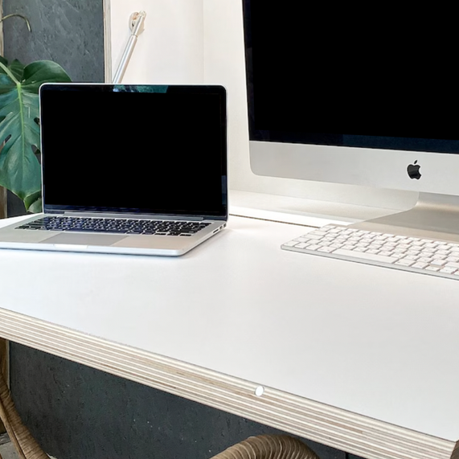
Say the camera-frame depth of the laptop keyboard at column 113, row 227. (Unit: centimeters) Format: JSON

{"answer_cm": 174.3}

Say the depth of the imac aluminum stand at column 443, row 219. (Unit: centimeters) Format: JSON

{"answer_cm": 173.0}

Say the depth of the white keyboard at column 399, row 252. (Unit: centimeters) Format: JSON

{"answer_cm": 154.0}

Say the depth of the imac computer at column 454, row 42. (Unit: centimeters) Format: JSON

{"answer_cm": 164.4}

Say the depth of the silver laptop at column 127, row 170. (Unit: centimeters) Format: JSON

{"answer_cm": 181.5}

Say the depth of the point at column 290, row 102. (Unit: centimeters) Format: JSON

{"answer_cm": 182.9}

